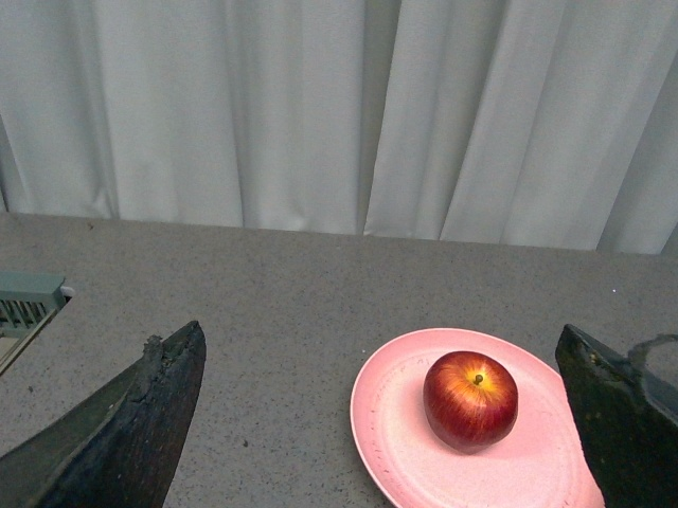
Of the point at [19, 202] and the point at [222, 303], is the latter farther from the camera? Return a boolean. false
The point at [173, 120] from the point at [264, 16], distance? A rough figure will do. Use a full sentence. Taking depth into account, the point at [173, 120] and the point at [264, 16] are 19 centimeters apart.
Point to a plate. [391, 423]
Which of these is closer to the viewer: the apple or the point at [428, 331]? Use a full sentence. Comparing the apple with the point at [428, 331], the nearer to the camera is the apple.
